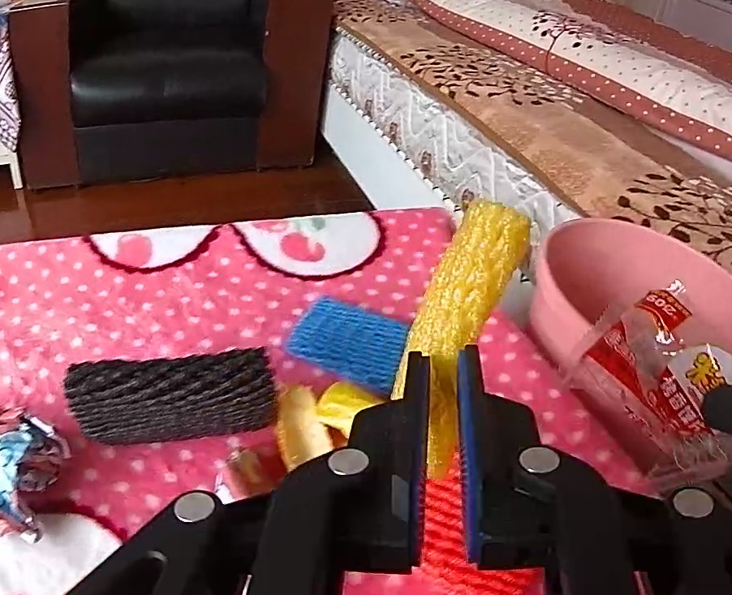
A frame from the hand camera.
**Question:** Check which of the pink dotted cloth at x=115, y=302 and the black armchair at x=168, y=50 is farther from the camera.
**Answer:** the black armchair

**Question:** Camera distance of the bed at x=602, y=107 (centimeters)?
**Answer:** roughly 79.2 cm

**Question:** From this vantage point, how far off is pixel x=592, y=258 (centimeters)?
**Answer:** roughly 45.2 cm

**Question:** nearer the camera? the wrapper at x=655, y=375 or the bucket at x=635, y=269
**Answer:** the wrapper

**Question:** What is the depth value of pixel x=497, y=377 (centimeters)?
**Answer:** roughly 31.7 cm

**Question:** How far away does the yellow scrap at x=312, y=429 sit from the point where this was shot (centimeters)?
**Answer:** roughly 26.2 cm

